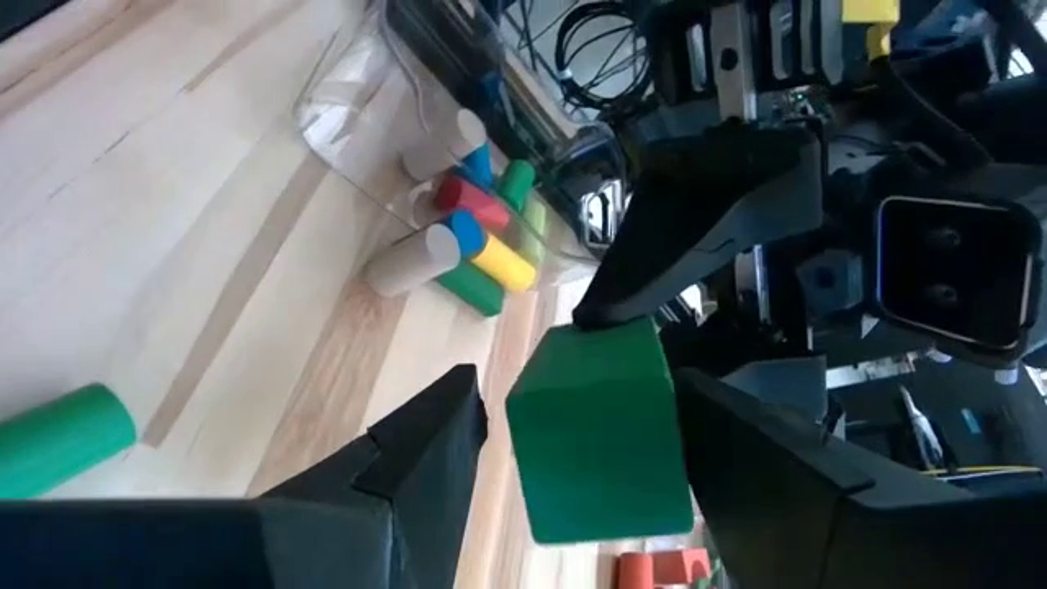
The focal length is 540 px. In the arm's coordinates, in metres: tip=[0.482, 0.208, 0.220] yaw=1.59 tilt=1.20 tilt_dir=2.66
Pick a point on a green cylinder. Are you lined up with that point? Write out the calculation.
Green cylinder: at (67, 434)
Going straight down, the gripper lands at: (582, 389)
Error right in the image ≈ -0.047 m
Error up in the image ≈ 0.019 m, after correcting for the viewing angle (in raw pixels, the point is below the landing spot)
Image right, in the arm's axes = (cos(yaw), sin(yaw)) = (cos(1.59), sin(1.59)) = (-0.019, 1.000)
Image up, in the arm's axes = (-sin(yaw), cos(yaw)) = (-1.000, -0.019)
Move = error right · image right + error up · image up = -0.047 · (-0.019, 1.000) + 0.019 · (-1.000, -0.019) = (-0.018, -0.047) m
Goal = tip + move = (0.482, 0.208) + (-0.018, -0.047) = (0.464, 0.161) m
Distance to move = √((-0.018)² + (-0.047)²) = 0.050 m
Lined up (within 0.02 m)? 0.050 ≥ 0.02, so no
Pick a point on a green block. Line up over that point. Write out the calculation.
Green block: at (591, 403)
Going straight down, the gripper lands at: (582, 389)
Error right in the image ≈ -0.008 m
Error up in the image ≈ -0.008 m
Image right, in the arm's axes = (cos(yaw), sin(yaw)) = (cos(1.59), sin(1.59)) = (-0.019, 1.000)
Image up, in the arm's axes = (-sin(yaw), cos(yaw)) = (-1.000, -0.019)
Move = error right · image right + error up · image up = -0.008 · (-0.019, 1.000) + (-0.008) · (-1.000, -0.019) = (0.008, -0.008) m
Goal = tip + move = (0.482, 0.208) + (0.008, -0.008) = (0.490, 0.200) m
Distance to move = √(0.008² + (-0.008)²) = 0.011 m
Already lined up (within 0.02 m)? 0.011 < 0.02, so yes
